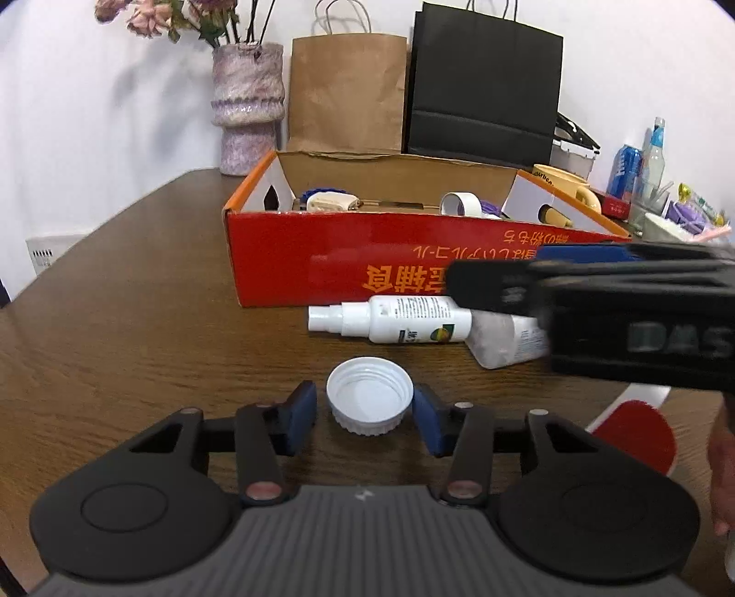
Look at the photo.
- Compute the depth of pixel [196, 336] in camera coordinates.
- 199 millimetres.
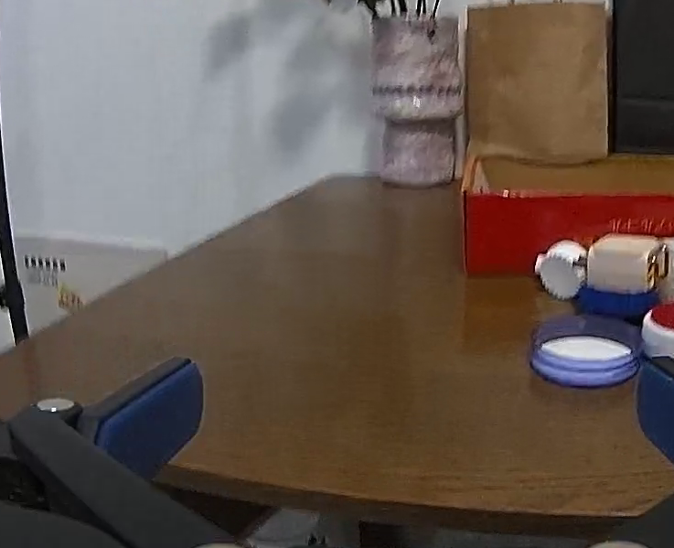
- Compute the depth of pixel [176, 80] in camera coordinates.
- 1149 millimetres.
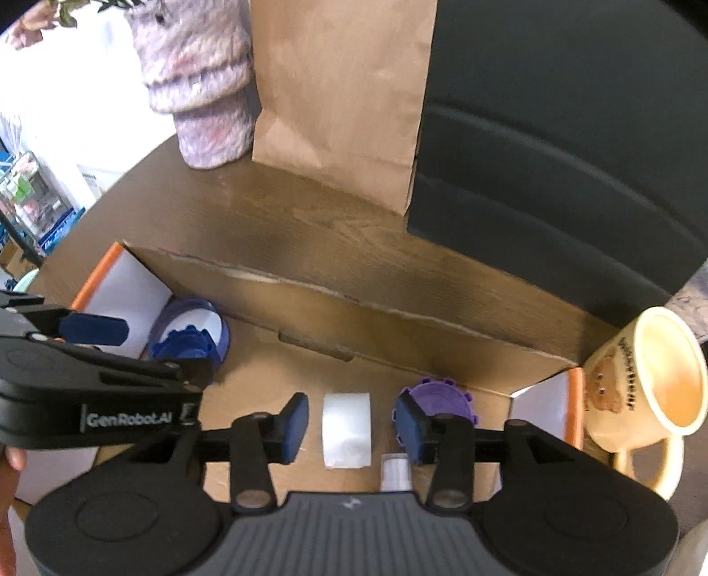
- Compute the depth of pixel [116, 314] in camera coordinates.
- 208 millimetres.
